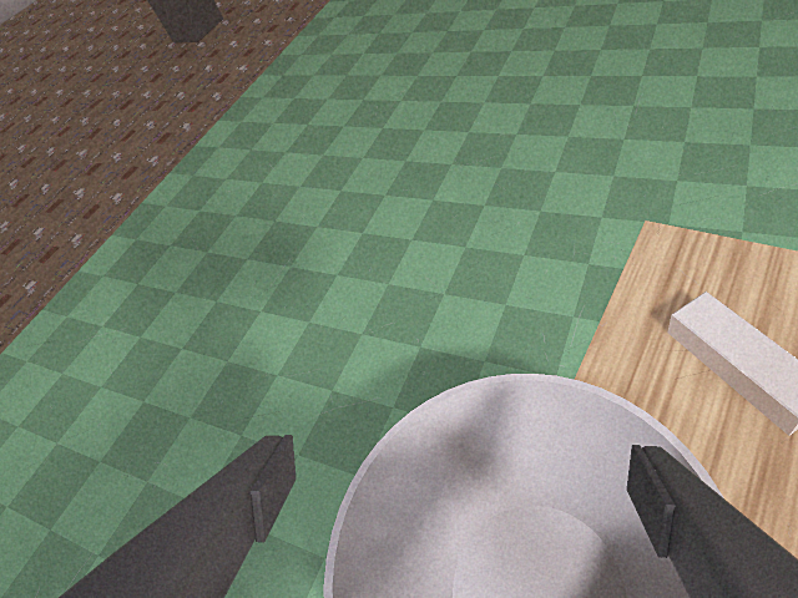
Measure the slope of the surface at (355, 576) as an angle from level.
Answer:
~72 degrees
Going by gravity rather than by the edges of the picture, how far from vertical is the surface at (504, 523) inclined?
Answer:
~90 degrees
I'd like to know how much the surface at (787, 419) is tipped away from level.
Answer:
~89 degrees
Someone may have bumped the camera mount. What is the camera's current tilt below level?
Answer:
~49 degrees
